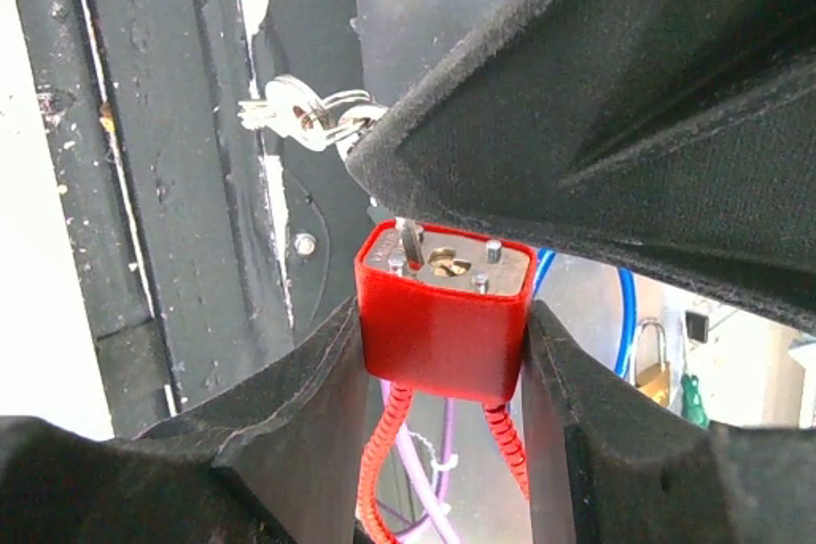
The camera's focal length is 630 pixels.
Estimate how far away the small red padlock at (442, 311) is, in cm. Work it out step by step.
Actual span ~ 3.2 cm
Endpoints: (358, 294), (523, 328)
Apparent span = sqrt((523 - 358)**2 + (328 - 294)**2) = 168 px
Distance from the camera = focal length * actual span / apparent span = 630 * 3.2 / 168 = 12.0 cm
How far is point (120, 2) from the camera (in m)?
0.254
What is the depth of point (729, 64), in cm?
6.7
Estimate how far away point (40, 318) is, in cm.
25.1
